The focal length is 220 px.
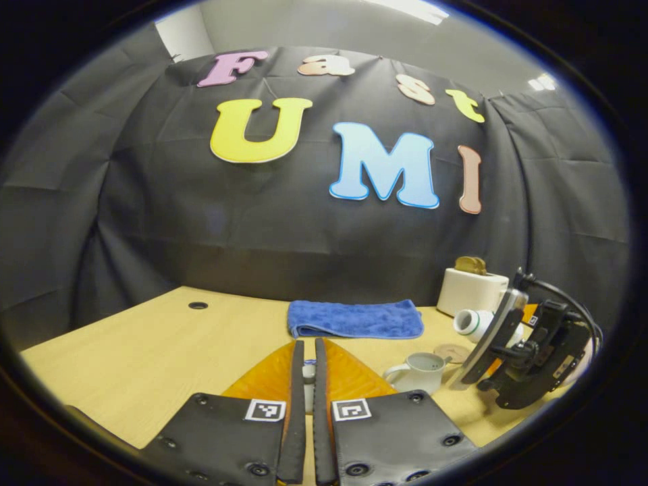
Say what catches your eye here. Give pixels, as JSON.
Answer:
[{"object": "teapot lid", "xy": [308, 372]}]

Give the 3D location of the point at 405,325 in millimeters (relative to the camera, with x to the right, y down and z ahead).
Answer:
(215, 241, 502)

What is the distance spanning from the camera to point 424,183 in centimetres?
68.3

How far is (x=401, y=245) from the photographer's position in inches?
27.09

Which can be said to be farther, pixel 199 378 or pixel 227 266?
pixel 227 266

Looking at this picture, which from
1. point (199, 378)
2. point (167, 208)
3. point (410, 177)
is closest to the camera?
point (199, 378)

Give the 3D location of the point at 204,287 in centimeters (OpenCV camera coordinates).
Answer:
(-41.0, 17.2, 65.5)

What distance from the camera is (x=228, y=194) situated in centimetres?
62.2

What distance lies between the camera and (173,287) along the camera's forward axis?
638mm

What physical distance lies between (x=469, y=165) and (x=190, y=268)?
1173 millimetres

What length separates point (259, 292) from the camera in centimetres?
66.9

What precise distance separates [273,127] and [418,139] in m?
0.53

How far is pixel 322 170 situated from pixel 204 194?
0.39m

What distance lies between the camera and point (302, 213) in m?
0.66

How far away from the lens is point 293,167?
0.65 meters

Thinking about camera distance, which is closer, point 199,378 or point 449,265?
point 199,378

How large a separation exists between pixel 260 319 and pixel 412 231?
561mm

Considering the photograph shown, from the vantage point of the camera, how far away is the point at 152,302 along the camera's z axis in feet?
1.46
